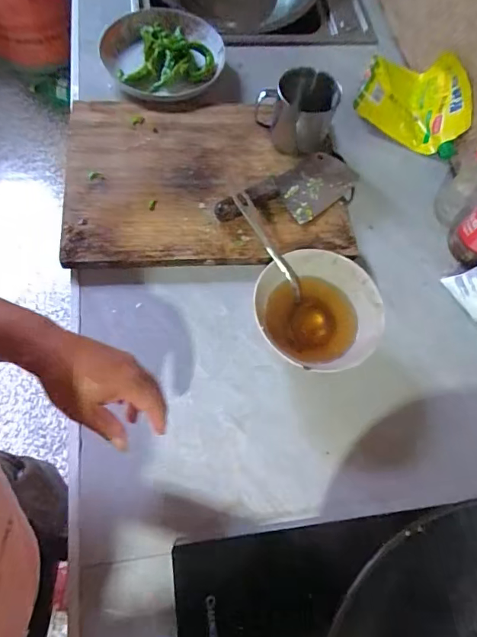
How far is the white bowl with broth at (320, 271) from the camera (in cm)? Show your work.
Opposite edges: (254, 311), (384, 311)
Actual size ≈ 15.8 cm
Size in the image = 384 - 254 = 130 px
Focal length ≈ 440 px
Depth = focal length * actual size / size in the image = 440 * 15.8 / 130 = 53.5 cm
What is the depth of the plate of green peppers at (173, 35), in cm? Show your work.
Opposite edges: (99, 54), (225, 54)
Actual size ≈ 21.3 cm
Size in the image = 225 - 99 = 126 px
Depth = focal length * actual size / size in the image = 440 * 21.3 / 126 = 74.4 cm
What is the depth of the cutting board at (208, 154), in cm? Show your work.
Opposite edges: (62, 213), (348, 208)
Actual size ≈ 41.4 cm
Size in the image = sqrt((348 - 62)^2 + (213 - 208)^2) = 286 px
Depth = focal length * actual size / size in the image = 440 * 41.4 / 286 = 63.7 cm
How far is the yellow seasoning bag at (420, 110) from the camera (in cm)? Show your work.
Opposite edges: (353, 104), (473, 104)
Actual size ≈ 18.8 cm
Size in the image = 473 - 353 = 120 px
Depth = focal length * actual size / size in the image = 440 * 18.8 / 120 = 68.9 cm
